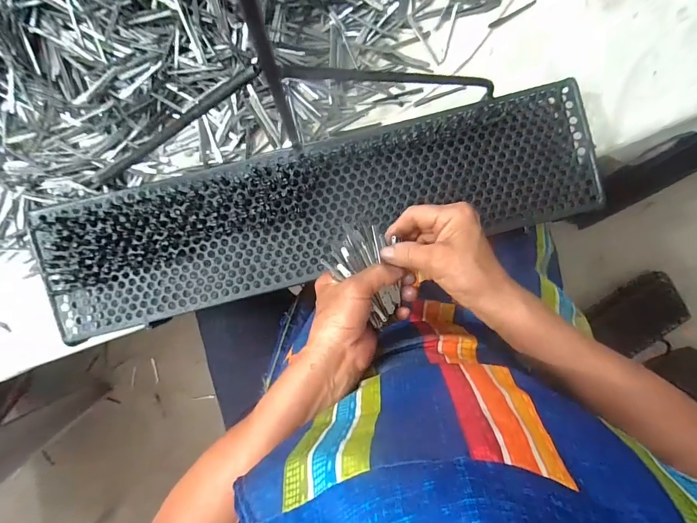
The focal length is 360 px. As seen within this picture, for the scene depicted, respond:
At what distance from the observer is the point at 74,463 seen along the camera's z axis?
101.9cm

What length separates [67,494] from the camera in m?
1.054

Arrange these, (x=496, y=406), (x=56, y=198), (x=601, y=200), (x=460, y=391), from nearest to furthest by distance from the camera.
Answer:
(x=496, y=406) → (x=460, y=391) → (x=601, y=200) → (x=56, y=198)

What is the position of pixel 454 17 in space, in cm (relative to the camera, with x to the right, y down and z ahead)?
(13.2, -30.4, 44.8)

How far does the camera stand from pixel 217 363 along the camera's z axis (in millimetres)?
491

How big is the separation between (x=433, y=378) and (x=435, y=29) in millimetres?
419

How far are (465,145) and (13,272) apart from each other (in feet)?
1.846

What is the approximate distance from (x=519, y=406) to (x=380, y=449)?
0.095 meters

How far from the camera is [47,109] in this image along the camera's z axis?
431mm

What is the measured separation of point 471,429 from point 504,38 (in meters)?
0.473

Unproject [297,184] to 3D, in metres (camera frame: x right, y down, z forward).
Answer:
(-0.056, -0.084, 0.391)

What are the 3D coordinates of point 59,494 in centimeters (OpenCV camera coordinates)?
(-84.4, 68.1, 105.0)

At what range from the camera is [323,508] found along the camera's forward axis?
0.173 metres

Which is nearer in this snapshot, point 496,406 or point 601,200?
point 496,406

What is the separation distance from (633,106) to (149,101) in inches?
23.62

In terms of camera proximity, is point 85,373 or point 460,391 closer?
point 460,391

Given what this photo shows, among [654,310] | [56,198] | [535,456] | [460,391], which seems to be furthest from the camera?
[654,310]

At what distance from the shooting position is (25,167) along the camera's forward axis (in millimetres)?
427

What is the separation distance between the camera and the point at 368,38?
0.442 metres

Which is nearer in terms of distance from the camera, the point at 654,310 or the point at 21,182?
the point at 21,182

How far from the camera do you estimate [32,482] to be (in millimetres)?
1021

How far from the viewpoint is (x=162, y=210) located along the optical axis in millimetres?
382

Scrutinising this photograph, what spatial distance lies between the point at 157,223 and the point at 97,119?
16.4cm
